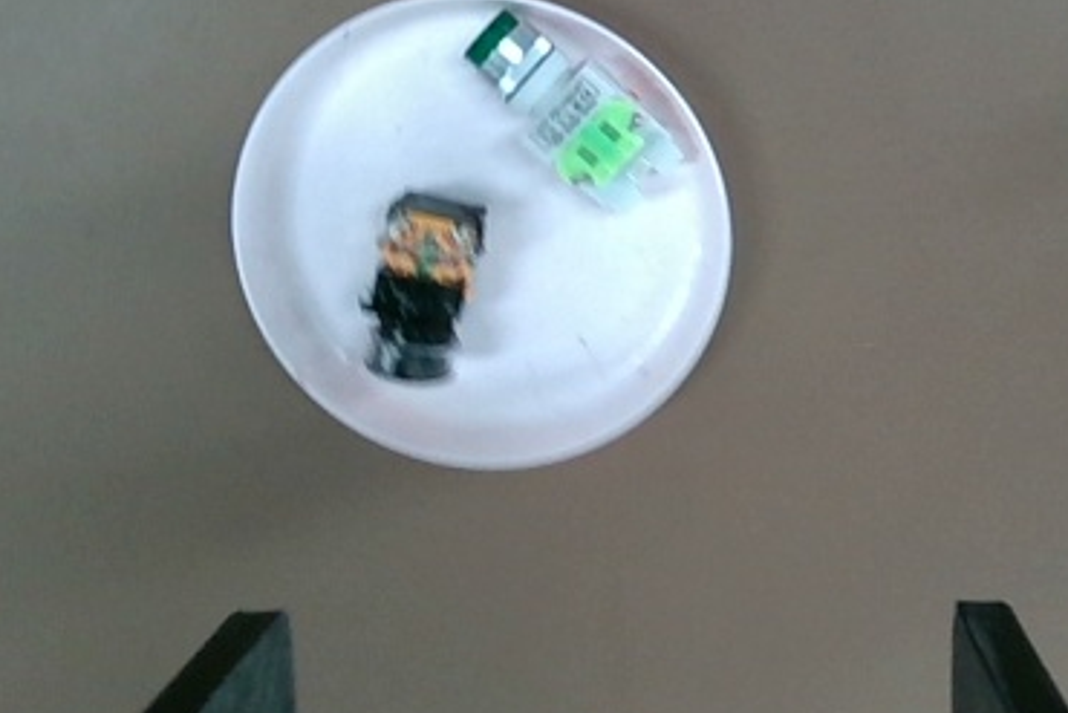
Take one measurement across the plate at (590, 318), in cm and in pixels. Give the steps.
Physical size ≈ 18.6 cm
Opposite edges: (232, 229), (731, 229)
Size in pixels = 731 − 232 = 499 px
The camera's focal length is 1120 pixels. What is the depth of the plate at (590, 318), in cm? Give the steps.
Distance = focal length × physical size / size in pixels = 1120 × 18.6 / 499 = 41.7 cm
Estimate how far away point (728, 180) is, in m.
0.43
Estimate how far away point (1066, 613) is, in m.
0.48
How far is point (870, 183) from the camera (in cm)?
43.2
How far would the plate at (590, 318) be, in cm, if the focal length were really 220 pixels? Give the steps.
Distance = focal length × physical size / size in pixels = 220 × 18.6 / 499 = 8.2 cm
